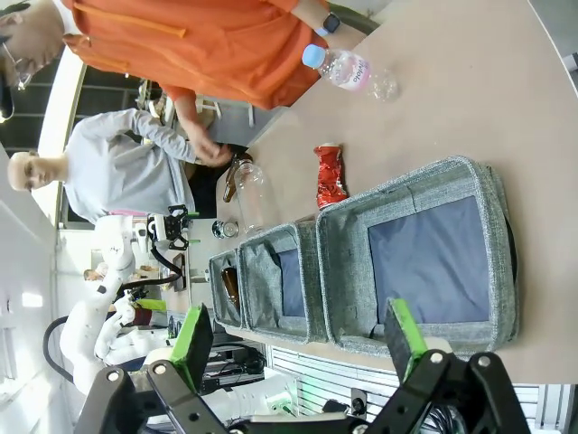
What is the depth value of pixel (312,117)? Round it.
About 0.70 metres from the camera.
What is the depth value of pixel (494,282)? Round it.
About 0.27 metres from the camera.
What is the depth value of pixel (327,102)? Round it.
About 0.65 metres from the camera.
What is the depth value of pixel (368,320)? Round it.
About 0.51 metres from the camera.
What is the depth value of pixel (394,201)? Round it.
About 0.47 metres from the camera.
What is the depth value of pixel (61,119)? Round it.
About 4.58 metres from the camera.
